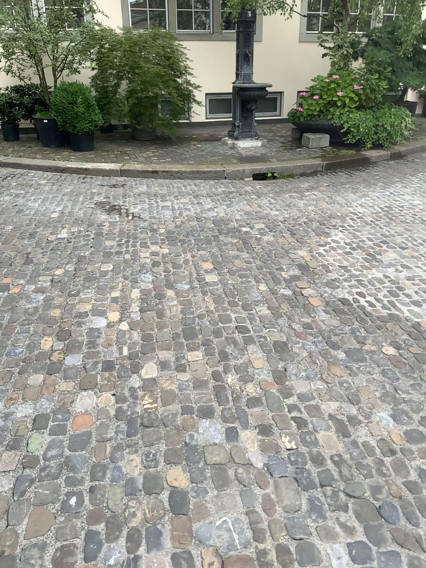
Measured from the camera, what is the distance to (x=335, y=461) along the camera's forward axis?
199cm

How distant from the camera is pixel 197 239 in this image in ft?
14.5

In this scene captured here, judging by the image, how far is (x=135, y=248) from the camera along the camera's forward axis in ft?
13.7

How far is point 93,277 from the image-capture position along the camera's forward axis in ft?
11.8

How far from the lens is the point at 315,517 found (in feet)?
5.73

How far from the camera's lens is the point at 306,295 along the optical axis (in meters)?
3.40

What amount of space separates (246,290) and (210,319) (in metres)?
0.49

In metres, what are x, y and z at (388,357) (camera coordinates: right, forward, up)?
(1.00, 2.68, -0.45)

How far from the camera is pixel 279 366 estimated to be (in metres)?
2.62

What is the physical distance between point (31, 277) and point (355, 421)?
255 cm

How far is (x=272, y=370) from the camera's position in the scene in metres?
2.58

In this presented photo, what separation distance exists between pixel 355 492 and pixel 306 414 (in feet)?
1.50

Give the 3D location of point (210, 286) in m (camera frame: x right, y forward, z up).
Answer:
(-0.01, 3.53, -0.06)

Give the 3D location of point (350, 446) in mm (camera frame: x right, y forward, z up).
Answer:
(608, 2074, -739)

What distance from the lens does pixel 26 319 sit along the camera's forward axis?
300 cm

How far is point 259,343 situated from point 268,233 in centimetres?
200
